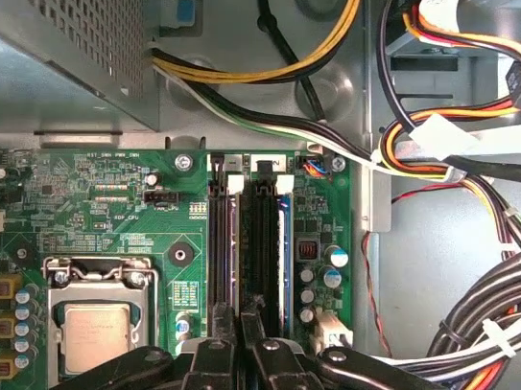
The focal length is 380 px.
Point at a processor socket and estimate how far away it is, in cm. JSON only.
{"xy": [95, 328], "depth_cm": 17.3}
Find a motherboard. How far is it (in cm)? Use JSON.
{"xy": [59, 261], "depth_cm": 17.5}
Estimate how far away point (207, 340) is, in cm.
10.6
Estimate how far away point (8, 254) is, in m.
0.178
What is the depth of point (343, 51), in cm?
18.9
